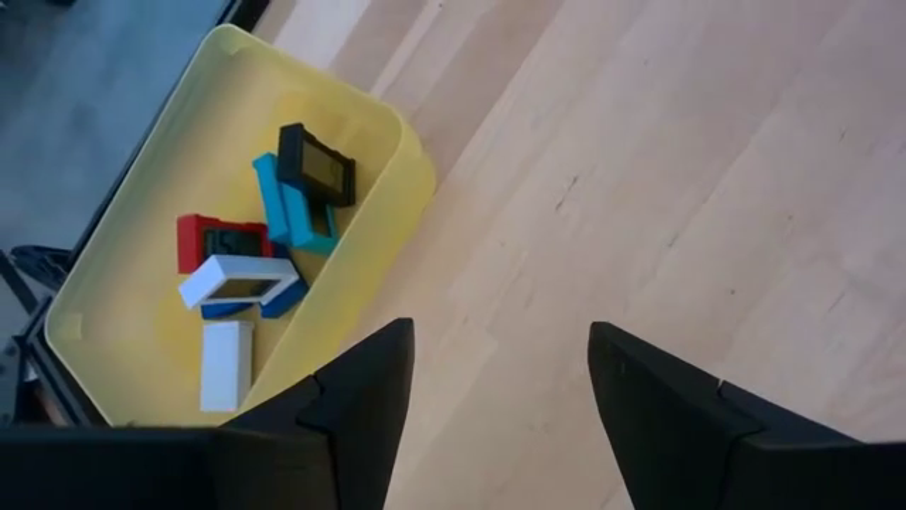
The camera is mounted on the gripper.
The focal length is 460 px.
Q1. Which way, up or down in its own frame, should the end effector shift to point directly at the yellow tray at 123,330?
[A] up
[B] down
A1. B

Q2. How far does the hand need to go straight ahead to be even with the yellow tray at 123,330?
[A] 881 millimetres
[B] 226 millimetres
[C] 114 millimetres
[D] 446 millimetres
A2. B

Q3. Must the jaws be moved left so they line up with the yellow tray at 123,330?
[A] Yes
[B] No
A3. A

